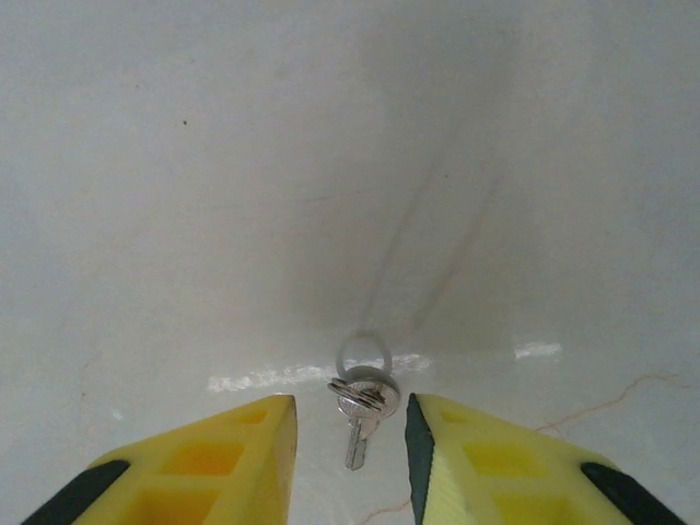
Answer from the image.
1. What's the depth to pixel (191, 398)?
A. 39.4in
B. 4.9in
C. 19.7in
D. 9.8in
B
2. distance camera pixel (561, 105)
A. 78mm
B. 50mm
A
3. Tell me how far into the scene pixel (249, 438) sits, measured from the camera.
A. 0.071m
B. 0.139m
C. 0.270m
A
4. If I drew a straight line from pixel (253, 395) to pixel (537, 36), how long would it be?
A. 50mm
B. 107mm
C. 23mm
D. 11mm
B
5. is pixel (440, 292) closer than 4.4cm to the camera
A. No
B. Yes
A
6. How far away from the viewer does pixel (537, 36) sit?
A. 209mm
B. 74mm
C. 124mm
B
